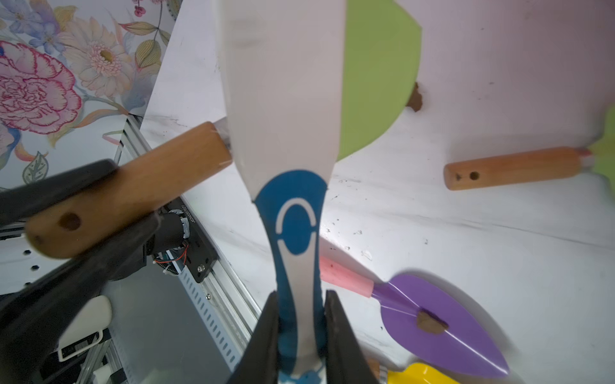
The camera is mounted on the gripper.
distance camera the spot at pixel (118, 126)
Report lengths in m. Number only. 0.521
Would the spot at pixel (505, 220) be farther from the viewpoint than the spot at pixel (141, 121)? No
Need to know the nearer one: the spot at pixel (176, 192) or the spot at pixel (481, 351). spot at pixel (176, 192)
Which of the spot at pixel (210, 365) and the spot at pixel (422, 349) is at the greater distance from the camera? spot at pixel (210, 365)
Taking depth into account, what's the distance between the spot at pixel (176, 192) and the spot at pixel (505, 220) (m)? Number only. 0.250
